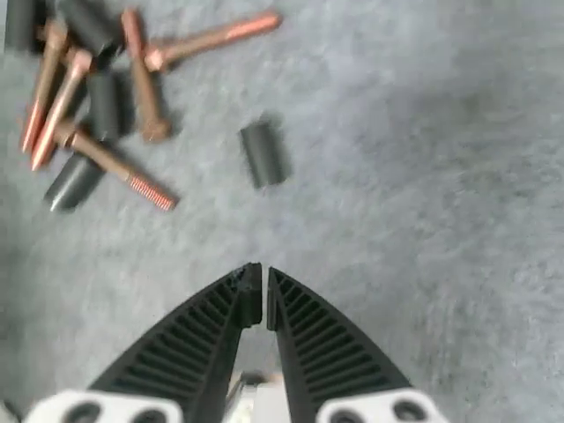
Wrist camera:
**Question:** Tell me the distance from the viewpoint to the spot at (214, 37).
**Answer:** 8.5 inches.

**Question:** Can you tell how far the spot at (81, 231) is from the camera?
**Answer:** 9.5 inches.

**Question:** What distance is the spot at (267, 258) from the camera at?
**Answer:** 9.5 inches.

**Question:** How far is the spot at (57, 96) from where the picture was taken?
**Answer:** 8.7 inches.

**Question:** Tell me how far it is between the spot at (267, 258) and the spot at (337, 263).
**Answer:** 1.7 inches.

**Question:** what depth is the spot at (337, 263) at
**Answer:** 9.5 inches.

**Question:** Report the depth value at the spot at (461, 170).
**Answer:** 9.1 inches.

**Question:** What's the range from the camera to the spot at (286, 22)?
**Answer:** 8.8 inches.

